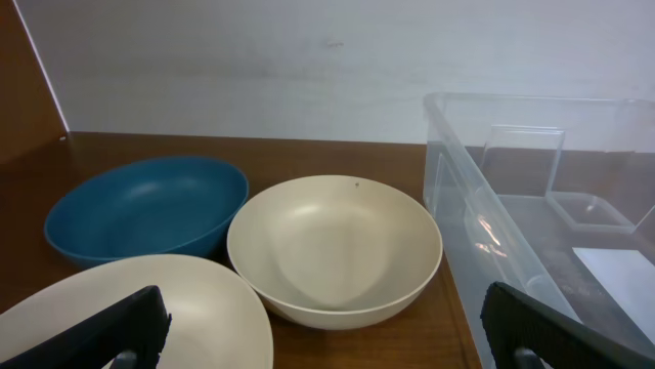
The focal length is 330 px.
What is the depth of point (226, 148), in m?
0.595
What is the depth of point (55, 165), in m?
0.531
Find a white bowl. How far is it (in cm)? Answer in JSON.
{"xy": [335, 247], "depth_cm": 36.3}
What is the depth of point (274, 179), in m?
0.497
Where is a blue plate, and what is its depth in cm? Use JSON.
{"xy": [158, 206], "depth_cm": 42.6}
